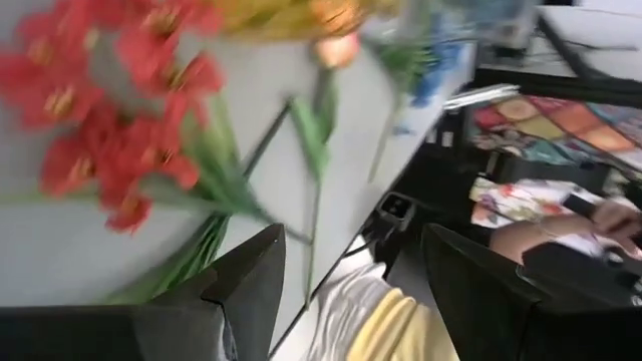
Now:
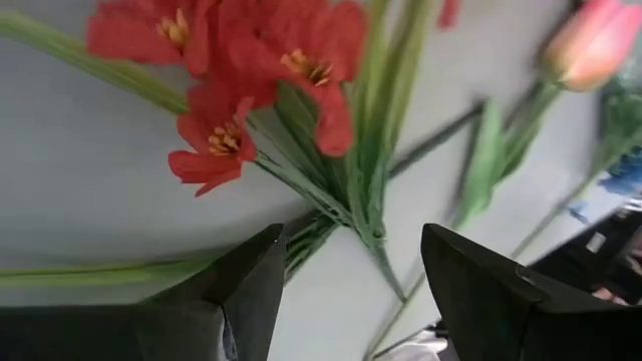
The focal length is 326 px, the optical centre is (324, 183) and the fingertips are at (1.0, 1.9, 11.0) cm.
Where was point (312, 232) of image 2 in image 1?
[214, 227]
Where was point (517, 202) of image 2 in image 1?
[354, 141]
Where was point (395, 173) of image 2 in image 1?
[249, 172]
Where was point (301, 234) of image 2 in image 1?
[206, 232]
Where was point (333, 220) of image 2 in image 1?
[222, 214]
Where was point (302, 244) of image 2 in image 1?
[210, 238]
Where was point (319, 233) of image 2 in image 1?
[218, 226]
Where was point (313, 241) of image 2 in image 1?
[216, 232]
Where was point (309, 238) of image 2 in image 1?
[213, 232]
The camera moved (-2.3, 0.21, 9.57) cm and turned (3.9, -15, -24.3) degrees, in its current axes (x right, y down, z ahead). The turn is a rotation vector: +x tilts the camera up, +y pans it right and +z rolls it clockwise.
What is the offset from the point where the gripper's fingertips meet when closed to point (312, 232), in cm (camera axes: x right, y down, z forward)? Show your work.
Match in image 1: (214, 227)
Lens distortion: small
Without the rotation = (214, 227) rotated by (-3.9, 15, 24.3) degrees = (288, 217)
Disparity in x = 288 - 312 = -24 px
Pixels from centre = 288 - 324 = -36 px
Depth = (focal length * move right - pixels from centre * move ahead) / disparity = (326 * (-2.3) - (-36) * 9.57) / (-24) = (-749.8 - (-344.52)) / (-24) = -405.28 / (-24) = 16.9 cm
Right of the camera = (x - centre x) * depth / focal length = (312 - 324) * 16.9 / 326 = -0.6 cm
Down from the camera = (y - centre y) * depth / focal length = (232 - 183) * 16.9 / 326 = 2.5 cm
Offset = (right, down, depth) - fingertips = (-0.6, 2.5, 16.9) - (1.0, 1.9, 11.0) = (-1.6, 0.6, 5.9) cm
Between the fingers? no
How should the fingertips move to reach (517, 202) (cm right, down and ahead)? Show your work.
Match in image 1: (354, 141)
Lens distortion: small
Without the rotation = (354, 141) rotated by (-3.9, 15, 24.3) degrees = (453, 197)
Disparity in x = 453 - 517 = -64 px
Pixels from centre = 453 - 324 = 129 px
Depth = (focal length * move right - pixels from centre * move ahead) / disparity = (326 * (-2.3) - 129 * 9.57) / (-64) = (-749.8 - 1234.53) / (-64) = -1984.33 / (-64) = 31.0 cm
Right of the camera = (x - centre x) * depth / focal length = (517 - 324) * 31.0 / 326 = 18.4 cm
Down from the camera = (y - centre y) * depth / focal length = (202 - 183) * 31.0 / 326 = 1.8 cm
Offset = (right, down, depth) - fingertips = (18.4, 1.8, 31.0) - (1.0, 1.9, 11.0) = (17.4, -0.1, 20.0) cm
Between the fingers? no
